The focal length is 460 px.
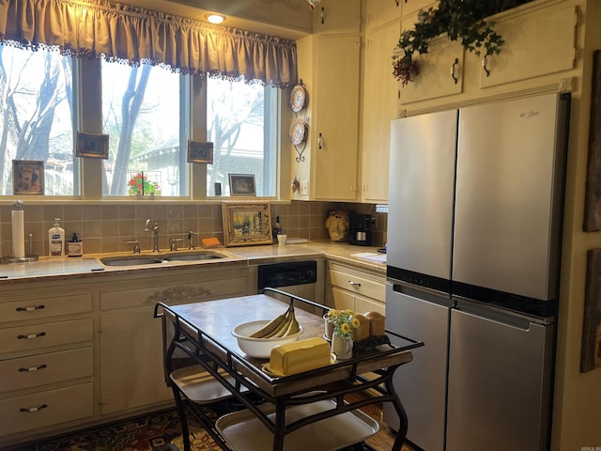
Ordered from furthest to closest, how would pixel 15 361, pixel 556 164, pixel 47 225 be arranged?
pixel 47 225
pixel 15 361
pixel 556 164

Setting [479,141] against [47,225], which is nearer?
[479,141]

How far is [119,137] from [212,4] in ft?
3.65

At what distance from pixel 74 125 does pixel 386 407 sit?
8.72ft

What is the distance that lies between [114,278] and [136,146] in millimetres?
1125

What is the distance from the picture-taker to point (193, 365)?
2.06m

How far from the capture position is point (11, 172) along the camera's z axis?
2.87 m

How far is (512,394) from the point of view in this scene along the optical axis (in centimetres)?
194

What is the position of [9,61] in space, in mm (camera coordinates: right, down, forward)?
(-1823, -1028, 2861)

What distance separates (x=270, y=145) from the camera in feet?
12.6

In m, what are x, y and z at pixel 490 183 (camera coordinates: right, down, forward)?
(0.83, -0.18, 1.98)

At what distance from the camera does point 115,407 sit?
2623mm

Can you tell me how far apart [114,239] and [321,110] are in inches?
69.8

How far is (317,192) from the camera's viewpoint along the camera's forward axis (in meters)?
3.54

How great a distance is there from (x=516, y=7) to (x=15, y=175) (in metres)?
2.92

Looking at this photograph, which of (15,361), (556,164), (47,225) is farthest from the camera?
(47,225)

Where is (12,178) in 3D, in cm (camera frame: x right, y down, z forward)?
(-180, -30, 286)

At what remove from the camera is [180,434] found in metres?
2.57

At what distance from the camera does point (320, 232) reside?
4070 mm

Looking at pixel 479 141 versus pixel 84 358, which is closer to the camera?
pixel 479 141

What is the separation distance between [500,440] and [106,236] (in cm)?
262

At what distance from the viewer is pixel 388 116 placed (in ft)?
10.5

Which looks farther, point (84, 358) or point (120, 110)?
point (120, 110)
